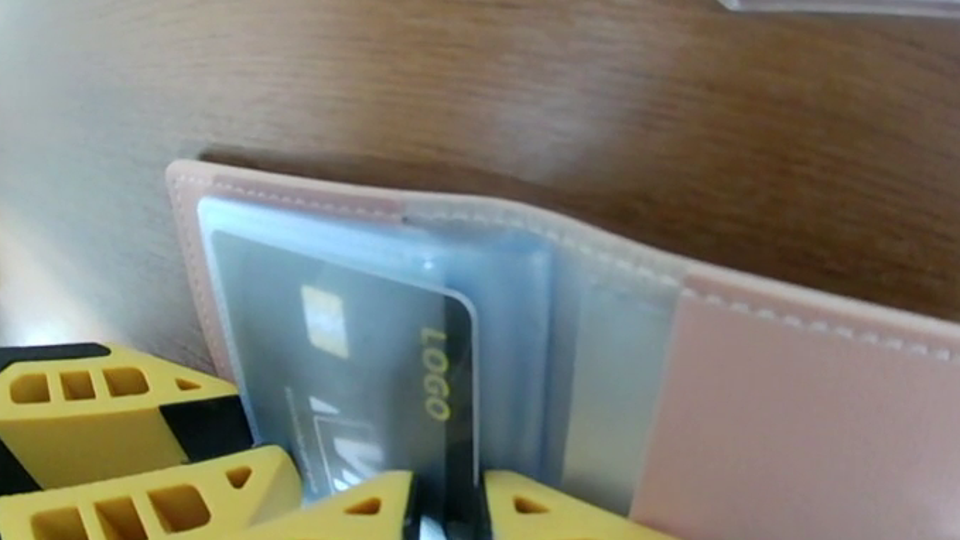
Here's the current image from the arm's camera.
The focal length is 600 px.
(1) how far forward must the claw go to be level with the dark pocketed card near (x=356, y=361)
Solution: 0.7cm
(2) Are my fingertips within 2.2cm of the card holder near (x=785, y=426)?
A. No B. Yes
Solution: A
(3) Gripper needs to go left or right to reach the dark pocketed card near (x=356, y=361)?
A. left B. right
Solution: A
